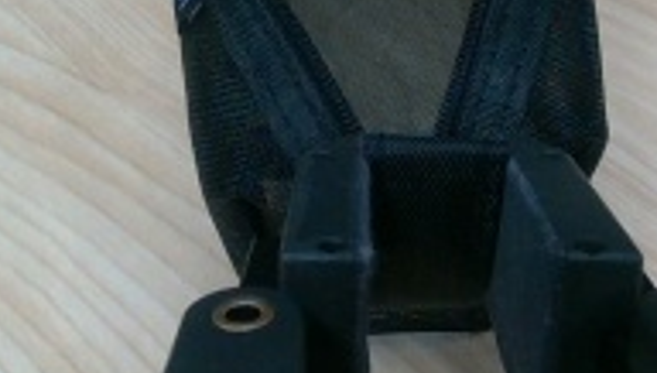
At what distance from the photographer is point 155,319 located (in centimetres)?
17.0

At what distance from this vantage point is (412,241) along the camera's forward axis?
9.9 centimetres

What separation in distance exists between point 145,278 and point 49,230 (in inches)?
1.18

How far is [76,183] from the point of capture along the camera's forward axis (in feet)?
0.641

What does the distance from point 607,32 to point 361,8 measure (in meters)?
0.075

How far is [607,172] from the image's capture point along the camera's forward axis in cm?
18.8

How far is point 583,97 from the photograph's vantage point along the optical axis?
0.400 ft

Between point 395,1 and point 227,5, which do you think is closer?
point 227,5

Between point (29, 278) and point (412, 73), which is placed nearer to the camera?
point (29, 278)

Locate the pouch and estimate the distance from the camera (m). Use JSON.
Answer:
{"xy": [402, 15], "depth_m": 0.226}

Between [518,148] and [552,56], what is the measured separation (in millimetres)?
30

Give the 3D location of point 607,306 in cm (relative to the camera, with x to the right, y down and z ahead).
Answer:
(2.8, 1.2, 7.5)

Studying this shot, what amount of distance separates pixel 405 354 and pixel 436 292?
0.203ft

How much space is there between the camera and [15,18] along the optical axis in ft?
0.780

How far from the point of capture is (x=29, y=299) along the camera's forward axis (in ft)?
0.574

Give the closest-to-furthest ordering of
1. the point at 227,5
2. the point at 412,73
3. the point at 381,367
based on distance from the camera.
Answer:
1. the point at 227,5
2. the point at 381,367
3. the point at 412,73

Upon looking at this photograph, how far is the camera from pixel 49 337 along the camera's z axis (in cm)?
16.9

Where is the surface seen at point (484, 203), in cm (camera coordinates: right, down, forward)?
(2.0, 0.2, 9.6)
